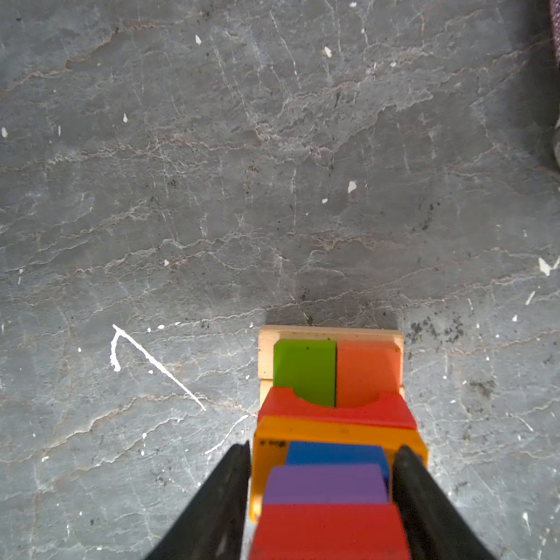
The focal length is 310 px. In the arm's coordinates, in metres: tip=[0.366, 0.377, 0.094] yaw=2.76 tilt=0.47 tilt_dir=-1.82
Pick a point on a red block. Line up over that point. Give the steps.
Red block: at (357, 531)
Spot straight below the gripper: (317, 459)
Offset right in the picture ≈ 0.010 m
Offset up in the picture ≈ 0.002 m
Picture right, in the arm's axes = (cos(yaw), sin(yaw)) = (cos(2.76), sin(2.76)) = (-0.928, 0.372)
Picture up, in the arm's axes = (-sin(yaw), cos(yaw)) = (-0.372, -0.928)
Move = offset right × picture right + offset up × picture up = 0.010 × (-0.928, 0.372) + 0.002 × (-0.372, -0.928) = (-0.010, 0.002) m
Goal = tip + move = (0.366, 0.377) + (-0.010, 0.002) = (0.356, 0.379) m
Length of the move = √((-0.010)² + 0.002²) = 0.010 m
Lined up before moving (within 0.02 m)? 0.010 < 0.02, so yes
